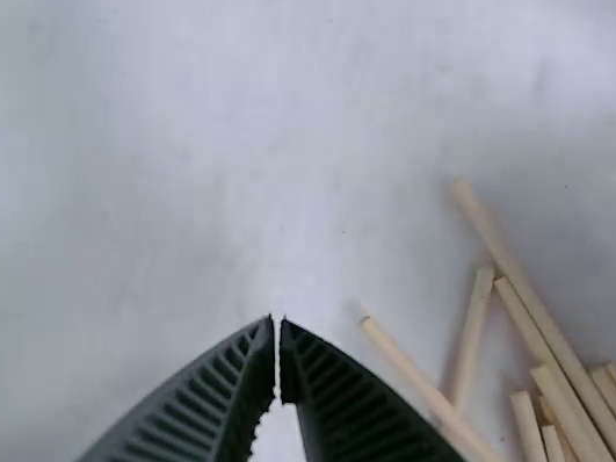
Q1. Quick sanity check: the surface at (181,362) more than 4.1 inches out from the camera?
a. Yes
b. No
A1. a. Yes

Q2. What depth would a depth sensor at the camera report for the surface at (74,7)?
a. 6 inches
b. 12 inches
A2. a. 6 inches

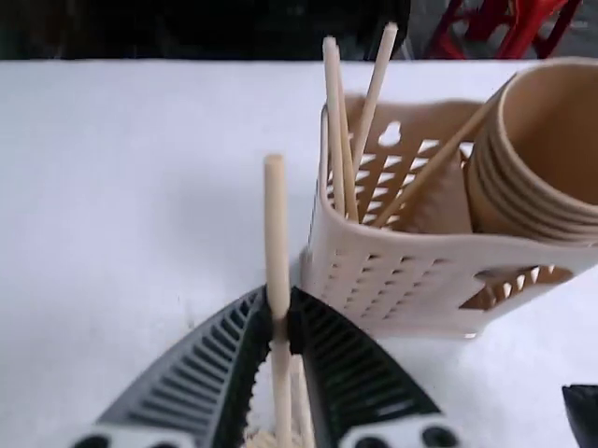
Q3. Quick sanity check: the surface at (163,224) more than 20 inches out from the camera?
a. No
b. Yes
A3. a. No

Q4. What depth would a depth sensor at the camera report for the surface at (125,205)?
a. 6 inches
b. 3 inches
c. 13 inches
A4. c. 13 inches

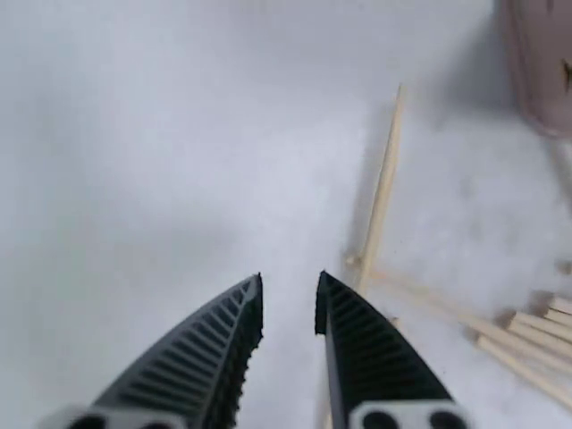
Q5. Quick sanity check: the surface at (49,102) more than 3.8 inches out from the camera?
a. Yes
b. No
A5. a. Yes

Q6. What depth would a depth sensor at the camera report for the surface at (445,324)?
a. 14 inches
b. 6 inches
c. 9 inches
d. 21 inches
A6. b. 6 inches

